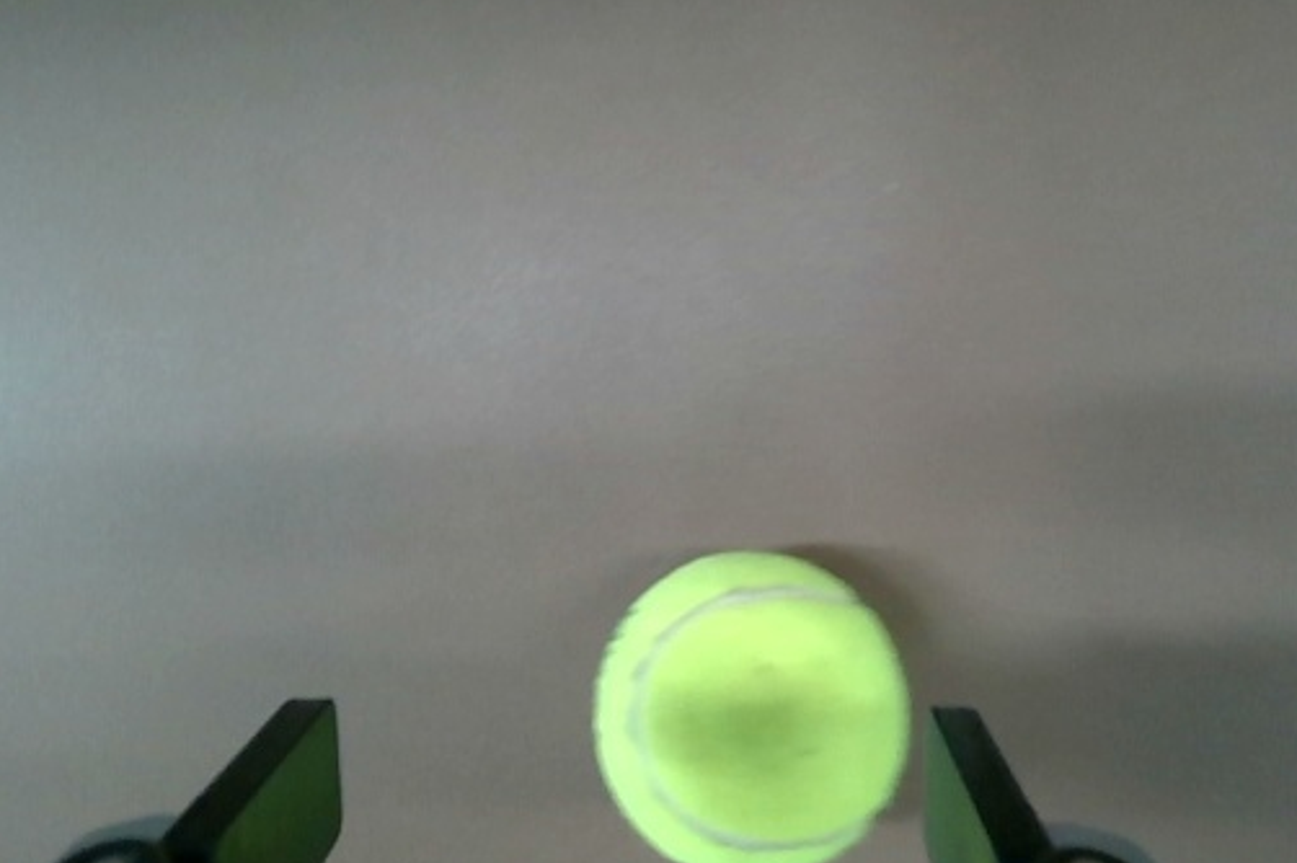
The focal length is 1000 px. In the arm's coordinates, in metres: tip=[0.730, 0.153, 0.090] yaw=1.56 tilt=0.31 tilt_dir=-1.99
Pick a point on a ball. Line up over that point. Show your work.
Ball: at (753, 714)
Where the gripper would land: (716, 651)
Offset right in the image ≈ 0.008 m
Offset up in the image ≈ -0.013 m
Image right, in the arm's axes = (cos(yaw), sin(yaw)) = (cos(1.56), sin(1.56)) = (0.011, 1.000)
Image up, in the arm's axes = (-sin(yaw), cos(yaw)) = (-1.000, 0.011)
Move = offset right * image right + offset up * image up = 0.008 * (0.011, 1.000) + (-0.013) * (-1.000, 0.011) = (0.013, 0.008) m
Goal = tip + move = (0.730, 0.153) + (0.013, 0.008) = (0.743, 0.161) m
Length of the move = sqrt(0.013^2 + 0.008^2) = 0.015 m
Lined up to begin with (within 0.02 m)? 0.015 < 0.02, so yes
